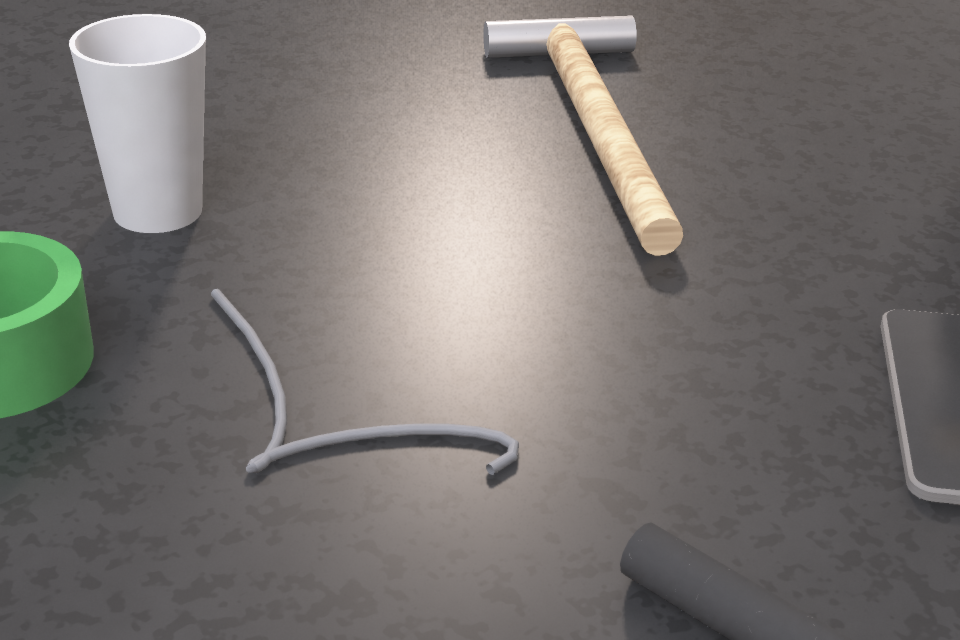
| the cup overall length (m) | 0.125 |
| the cup grip opening (m) | 0.063 |
| nearer to lens (the cup / the hammer at pixel (x=596, y=109)) | cup |
